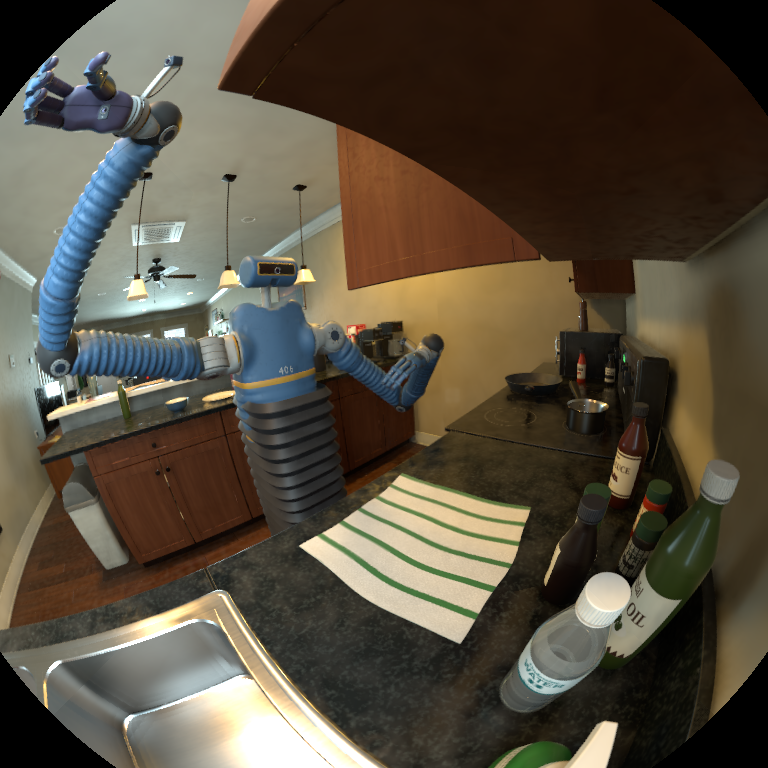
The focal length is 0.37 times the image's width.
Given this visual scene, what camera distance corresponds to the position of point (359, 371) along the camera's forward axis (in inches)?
48.30

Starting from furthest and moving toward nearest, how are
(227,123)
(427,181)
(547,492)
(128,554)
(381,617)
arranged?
1. (128,554)
2. (227,123)
3. (427,181)
4. (547,492)
5. (381,617)

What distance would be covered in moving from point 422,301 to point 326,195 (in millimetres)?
1605

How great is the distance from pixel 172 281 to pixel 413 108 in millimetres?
6420

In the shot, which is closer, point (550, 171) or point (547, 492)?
point (550, 171)

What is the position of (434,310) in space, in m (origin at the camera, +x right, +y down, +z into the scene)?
(0.448, -0.652, 2.419)

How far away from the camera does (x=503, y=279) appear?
1.921 meters

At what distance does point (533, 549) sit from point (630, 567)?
0.533 ft

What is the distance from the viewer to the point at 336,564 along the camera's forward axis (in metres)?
0.372

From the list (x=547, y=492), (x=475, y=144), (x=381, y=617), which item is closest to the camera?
(x=475, y=144)

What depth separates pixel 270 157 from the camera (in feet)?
5.263

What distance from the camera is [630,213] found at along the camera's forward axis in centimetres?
17.5

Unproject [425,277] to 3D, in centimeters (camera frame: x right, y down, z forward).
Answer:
(37.3, -95.8, 239.7)

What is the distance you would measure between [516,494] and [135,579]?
212.7 cm

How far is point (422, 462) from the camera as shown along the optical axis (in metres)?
0.683

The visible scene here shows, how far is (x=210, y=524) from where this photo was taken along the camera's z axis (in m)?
1.397

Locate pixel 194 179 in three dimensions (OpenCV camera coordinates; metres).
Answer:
(-1.597, -1.723, 1.549)

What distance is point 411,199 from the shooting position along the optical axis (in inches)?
25.25

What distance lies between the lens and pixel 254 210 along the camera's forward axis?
8.293 ft

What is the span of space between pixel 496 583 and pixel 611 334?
1393 millimetres

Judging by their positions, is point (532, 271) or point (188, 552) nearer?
point (188, 552)

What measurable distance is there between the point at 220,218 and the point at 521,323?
129.92 inches

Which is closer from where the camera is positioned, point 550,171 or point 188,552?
point 550,171
